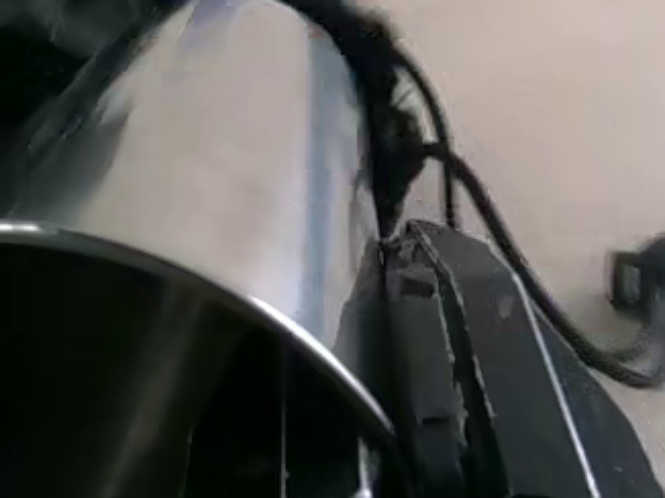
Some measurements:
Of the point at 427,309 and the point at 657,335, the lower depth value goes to the point at 427,309.
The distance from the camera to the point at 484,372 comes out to 67 millimetres.
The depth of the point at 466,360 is 68 millimetres.
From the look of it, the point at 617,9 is 235 millimetres from the camera.
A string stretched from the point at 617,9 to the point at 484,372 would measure 200 millimetres.
